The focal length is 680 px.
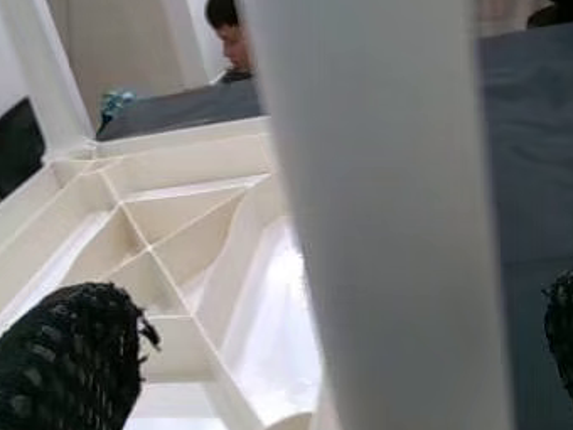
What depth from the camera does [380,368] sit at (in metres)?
0.098

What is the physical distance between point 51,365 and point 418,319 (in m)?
0.049

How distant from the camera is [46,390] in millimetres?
70

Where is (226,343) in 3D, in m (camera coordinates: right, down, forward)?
(-0.030, 0.063, 0.331)

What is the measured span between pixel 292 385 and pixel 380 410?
201 mm

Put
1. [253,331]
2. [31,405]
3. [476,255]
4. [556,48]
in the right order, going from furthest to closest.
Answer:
[556,48], [253,331], [476,255], [31,405]

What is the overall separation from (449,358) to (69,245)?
0.454 meters

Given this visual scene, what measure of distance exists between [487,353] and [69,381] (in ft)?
0.194

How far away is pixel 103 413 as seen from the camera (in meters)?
0.085

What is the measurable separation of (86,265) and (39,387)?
14.32 inches

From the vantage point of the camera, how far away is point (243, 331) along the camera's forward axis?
0.342 meters

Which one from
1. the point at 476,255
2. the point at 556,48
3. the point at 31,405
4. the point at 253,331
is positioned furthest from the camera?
the point at 556,48

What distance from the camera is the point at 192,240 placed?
16.33 inches

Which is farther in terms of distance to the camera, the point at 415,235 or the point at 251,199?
the point at 251,199

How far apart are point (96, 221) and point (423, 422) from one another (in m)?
0.478

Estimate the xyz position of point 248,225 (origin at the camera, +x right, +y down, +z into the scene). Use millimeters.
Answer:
(-24, 7, 425)

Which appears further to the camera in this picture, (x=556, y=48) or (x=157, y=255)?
(x=556, y=48)

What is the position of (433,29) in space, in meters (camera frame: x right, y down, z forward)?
(0.017, -0.022, 0.083)

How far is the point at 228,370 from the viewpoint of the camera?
1.013 feet

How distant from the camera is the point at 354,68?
8.4cm

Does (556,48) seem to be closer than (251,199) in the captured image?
No

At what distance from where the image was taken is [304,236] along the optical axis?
9.7 centimetres

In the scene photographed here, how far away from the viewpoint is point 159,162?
59.8 centimetres
